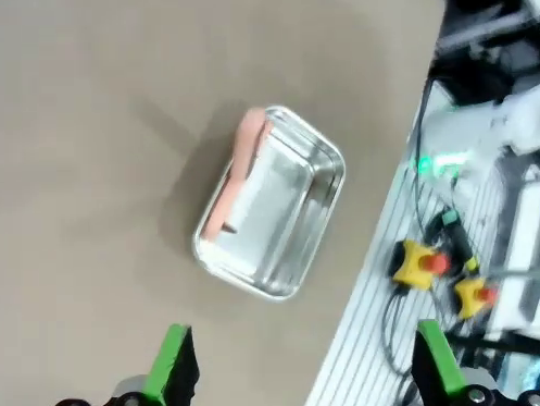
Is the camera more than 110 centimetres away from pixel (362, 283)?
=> no
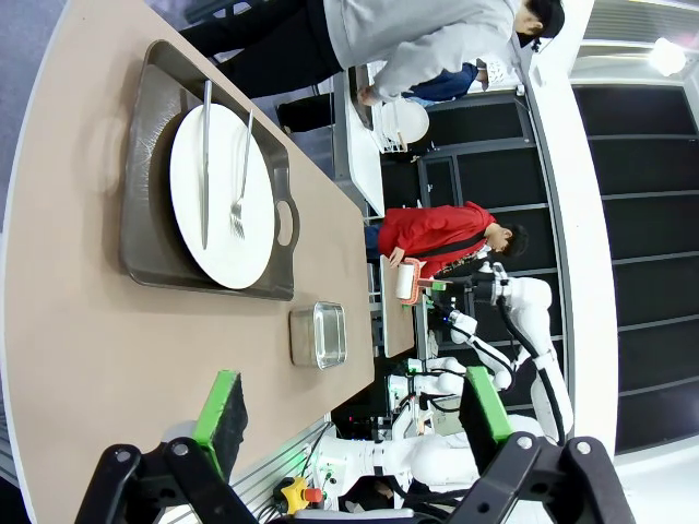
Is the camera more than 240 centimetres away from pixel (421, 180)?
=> yes
